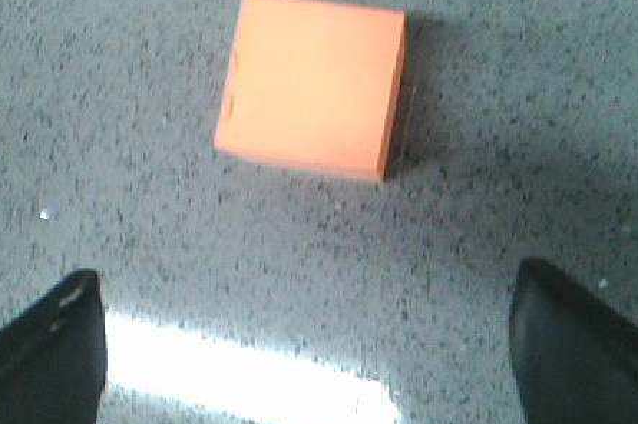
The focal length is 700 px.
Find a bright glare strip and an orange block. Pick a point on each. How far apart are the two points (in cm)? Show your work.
Bright glare strip: pixel (254, 378), depth: about 29.8 cm
Orange block: pixel (311, 86), depth: about 25.2 cm
Offset across the image: about 12.3 cm
Depth offset = 29.8 - 25.2 = 4.6 cm
Straight-line distance = sqrt(offset across the image^2 + depth offset^2) = sqrt(12.3^2 + 4.6^2) = 13.1 cm
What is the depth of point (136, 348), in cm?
30.7
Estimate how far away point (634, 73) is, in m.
0.30
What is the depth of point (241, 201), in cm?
31.1
